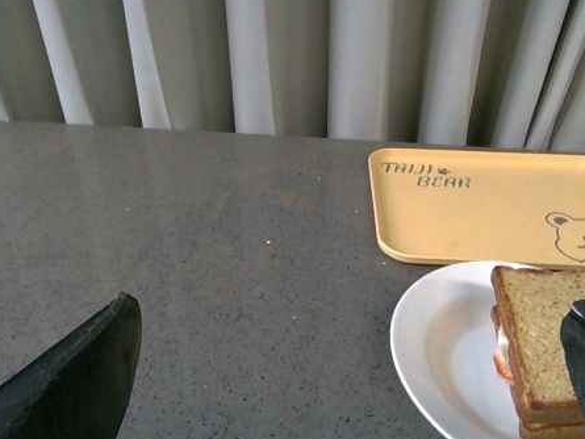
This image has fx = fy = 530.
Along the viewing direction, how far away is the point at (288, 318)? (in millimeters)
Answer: From the viewpoint of this photo, the point at (288, 318) is 439 mm away.
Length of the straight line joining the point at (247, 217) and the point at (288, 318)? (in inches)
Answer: The direct distance between the point at (247, 217) and the point at (288, 318) works out to 6.4 in.
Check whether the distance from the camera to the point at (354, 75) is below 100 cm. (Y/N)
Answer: Y
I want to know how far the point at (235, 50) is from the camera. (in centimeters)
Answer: Looking through the camera, the point at (235, 50) is about 65.8 cm away.
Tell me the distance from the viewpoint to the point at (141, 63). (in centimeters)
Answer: In this image, the depth of the point at (141, 63) is roughly 67.6 cm.
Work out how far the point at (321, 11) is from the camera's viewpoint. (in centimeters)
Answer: The depth of the point at (321, 11) is 65.4 cm.
